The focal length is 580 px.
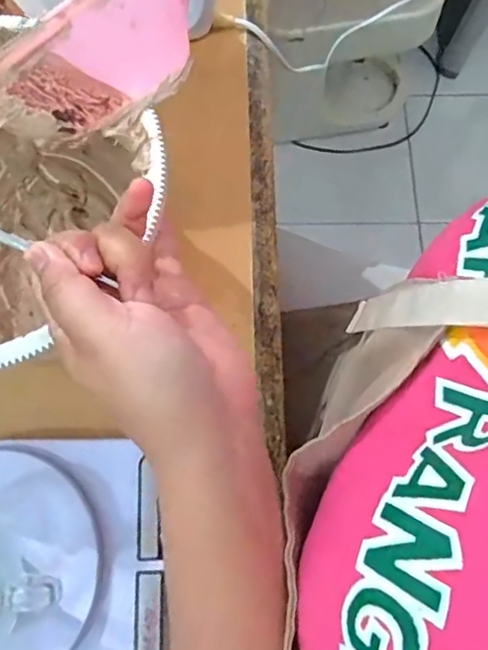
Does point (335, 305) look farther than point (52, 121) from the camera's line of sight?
Yes

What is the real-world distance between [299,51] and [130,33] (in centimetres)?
71.9

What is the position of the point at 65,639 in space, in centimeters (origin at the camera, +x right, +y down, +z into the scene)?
(-9.8, 16.7, 34.2)

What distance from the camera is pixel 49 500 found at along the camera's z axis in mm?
359

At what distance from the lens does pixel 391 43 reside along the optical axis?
987 mm

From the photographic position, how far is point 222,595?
0.265 meters

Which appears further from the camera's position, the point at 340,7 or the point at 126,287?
the point at 340,7

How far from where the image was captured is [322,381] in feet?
1.817

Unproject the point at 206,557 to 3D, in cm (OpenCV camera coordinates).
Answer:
(-1.7, 9.4, 26.2)

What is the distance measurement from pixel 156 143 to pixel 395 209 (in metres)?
0.973

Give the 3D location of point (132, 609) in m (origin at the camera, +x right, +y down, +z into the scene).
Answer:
(-0.065, 0.158, 0.359)

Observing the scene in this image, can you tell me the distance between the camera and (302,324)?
1.820ft

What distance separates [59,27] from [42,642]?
1.095ft

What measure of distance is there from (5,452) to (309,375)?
0.282 meters

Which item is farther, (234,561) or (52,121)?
(52,121)

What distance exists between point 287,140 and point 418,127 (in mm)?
286

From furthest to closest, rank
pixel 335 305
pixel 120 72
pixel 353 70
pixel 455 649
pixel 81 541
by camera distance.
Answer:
pixel 353 70 > pixel 335 305 > pixel 81 541 > pixel 120 72 > pixel 455 649

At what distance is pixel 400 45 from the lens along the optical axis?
999mm

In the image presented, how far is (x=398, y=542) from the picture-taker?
0.752ft

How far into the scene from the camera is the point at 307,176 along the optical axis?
3.862 feet

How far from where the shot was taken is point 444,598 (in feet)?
0.696

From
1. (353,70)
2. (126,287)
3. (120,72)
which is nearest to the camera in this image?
(126,287)

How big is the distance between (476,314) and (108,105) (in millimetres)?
215
